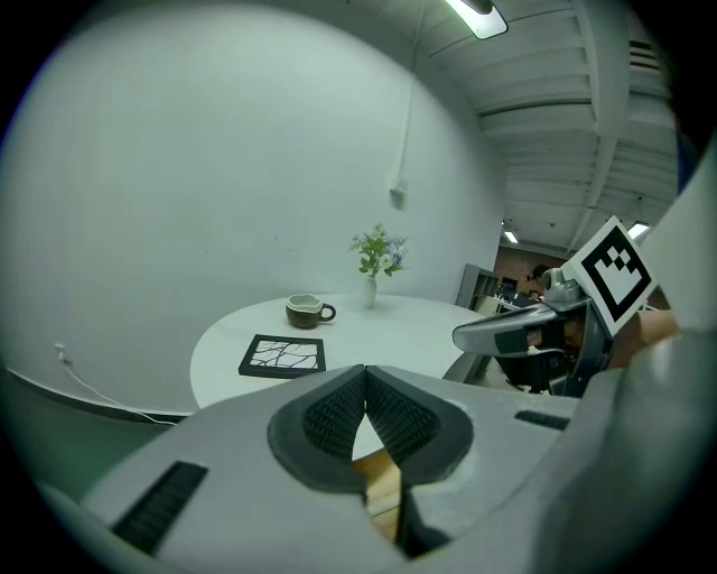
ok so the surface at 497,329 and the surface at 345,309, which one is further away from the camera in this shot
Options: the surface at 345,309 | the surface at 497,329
the surface at 345,309
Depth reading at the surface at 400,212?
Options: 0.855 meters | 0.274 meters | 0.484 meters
0.855 meters
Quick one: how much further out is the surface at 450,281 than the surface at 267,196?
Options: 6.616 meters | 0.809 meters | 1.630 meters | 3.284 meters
0.809 meters
